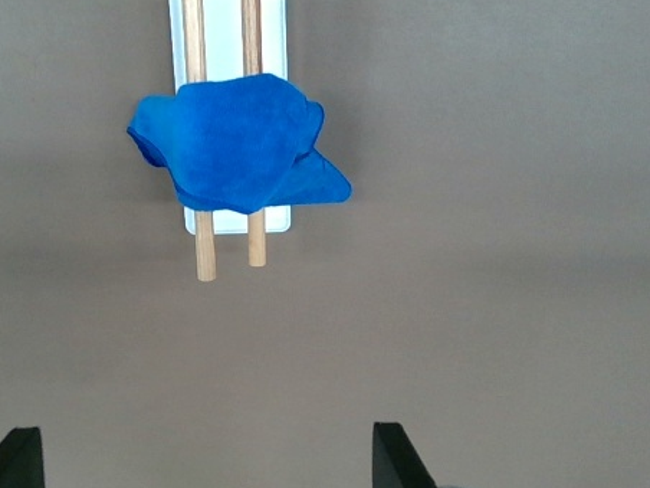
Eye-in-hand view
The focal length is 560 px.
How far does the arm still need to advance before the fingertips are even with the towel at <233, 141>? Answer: 0.257 meters
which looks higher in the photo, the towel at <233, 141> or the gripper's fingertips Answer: the towel at <233, 141>
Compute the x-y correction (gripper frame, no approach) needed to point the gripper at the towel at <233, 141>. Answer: right: 0.001 meters / up: 0.100 meters
